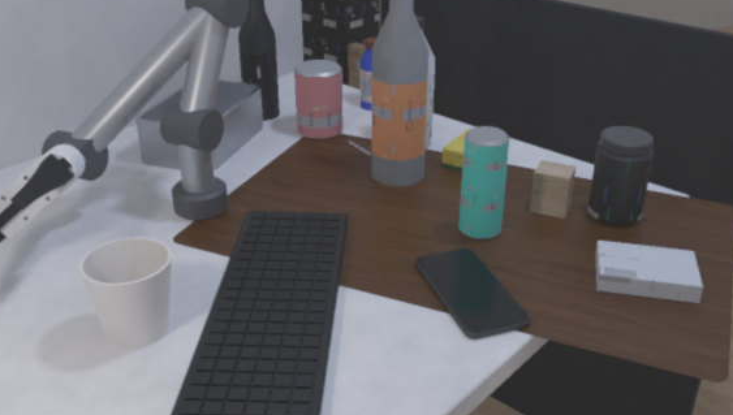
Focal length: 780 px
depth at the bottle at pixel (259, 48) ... 125 cm
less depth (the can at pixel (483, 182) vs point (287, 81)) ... the can at pixel (483, 182)
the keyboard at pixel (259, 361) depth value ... 75 cm
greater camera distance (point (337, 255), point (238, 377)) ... point (337, 255)
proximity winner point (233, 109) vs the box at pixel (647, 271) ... the box at pixel (647, 271)
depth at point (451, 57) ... 160 cm
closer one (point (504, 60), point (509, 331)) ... point (509, 331)
